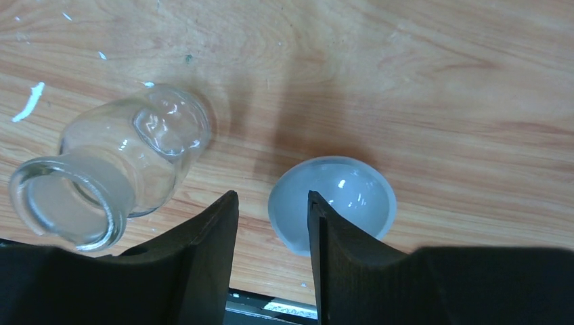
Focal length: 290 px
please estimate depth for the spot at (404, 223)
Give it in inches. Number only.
7
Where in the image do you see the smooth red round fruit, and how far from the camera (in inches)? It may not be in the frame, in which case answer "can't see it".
can't see it
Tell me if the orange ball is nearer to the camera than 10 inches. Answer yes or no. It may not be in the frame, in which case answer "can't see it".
can't see it
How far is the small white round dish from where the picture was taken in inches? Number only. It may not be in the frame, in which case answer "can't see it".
6
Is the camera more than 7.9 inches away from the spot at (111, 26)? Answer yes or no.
No
